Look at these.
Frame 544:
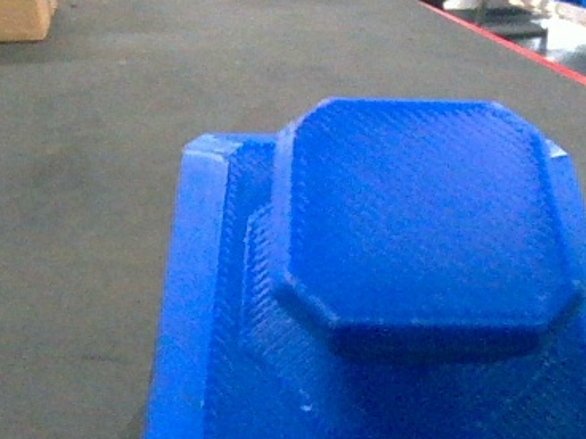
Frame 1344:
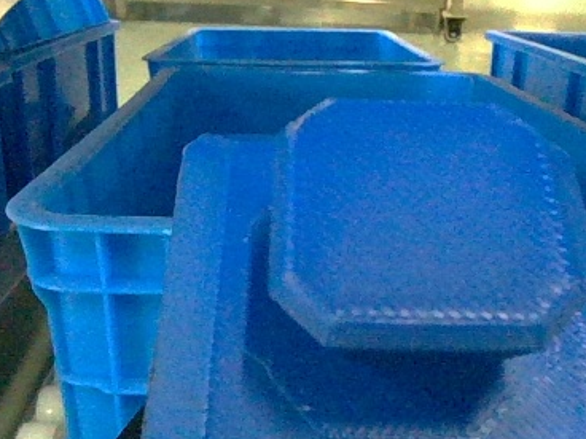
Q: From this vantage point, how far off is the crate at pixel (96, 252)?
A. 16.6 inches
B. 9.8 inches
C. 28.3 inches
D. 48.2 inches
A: B. 9.8 inches
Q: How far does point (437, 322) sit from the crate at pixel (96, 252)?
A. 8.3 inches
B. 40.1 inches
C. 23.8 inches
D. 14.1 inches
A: A. 8.3 inches
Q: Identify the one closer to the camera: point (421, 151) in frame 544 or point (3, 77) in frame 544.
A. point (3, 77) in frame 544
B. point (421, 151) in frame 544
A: B. point (421, 151) in frame 544
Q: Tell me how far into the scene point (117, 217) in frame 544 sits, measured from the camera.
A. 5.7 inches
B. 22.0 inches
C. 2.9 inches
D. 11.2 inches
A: B. 22.0 inches
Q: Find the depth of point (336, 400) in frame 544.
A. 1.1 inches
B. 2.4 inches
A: B. 2.4 inches
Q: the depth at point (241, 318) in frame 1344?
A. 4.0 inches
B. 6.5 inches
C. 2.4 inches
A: C. 2.4 inches
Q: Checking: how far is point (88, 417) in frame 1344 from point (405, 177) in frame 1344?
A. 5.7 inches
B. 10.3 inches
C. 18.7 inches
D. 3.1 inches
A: B. 10.3 inches
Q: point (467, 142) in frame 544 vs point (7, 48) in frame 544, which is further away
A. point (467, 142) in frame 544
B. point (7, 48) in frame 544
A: B. point (7, 48) in frame 544
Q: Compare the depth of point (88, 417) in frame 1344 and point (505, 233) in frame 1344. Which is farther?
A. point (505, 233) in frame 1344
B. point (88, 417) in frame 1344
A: B. point (88, 417) in frame 1344
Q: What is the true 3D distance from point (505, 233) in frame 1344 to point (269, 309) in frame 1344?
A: 0.9 inches
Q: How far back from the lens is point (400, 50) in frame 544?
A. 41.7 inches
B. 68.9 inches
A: A. 41.7 inches
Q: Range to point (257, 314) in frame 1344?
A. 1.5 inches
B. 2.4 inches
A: B. 2.4 inches
